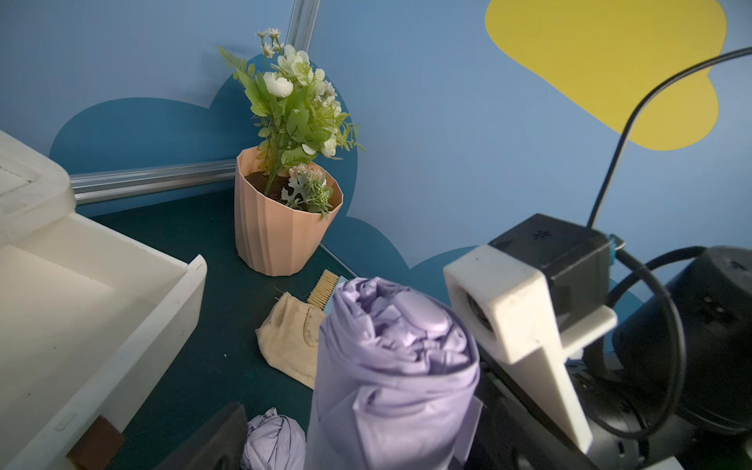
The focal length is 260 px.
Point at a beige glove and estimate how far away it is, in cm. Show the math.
Position in the image: (291, 338)
Edge pixels: (279, 370), (311, 305)
Apparent size = √((311 − 279)² + (370 − 305)²) = 72 px
Real size ≈ 12.5 cm
Depth = focal length × real size / apparent size = 260 × 12.5 / 72 = 45.1 cm
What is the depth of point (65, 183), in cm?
20.1
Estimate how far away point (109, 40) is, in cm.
36.0
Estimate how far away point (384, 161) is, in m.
0.58
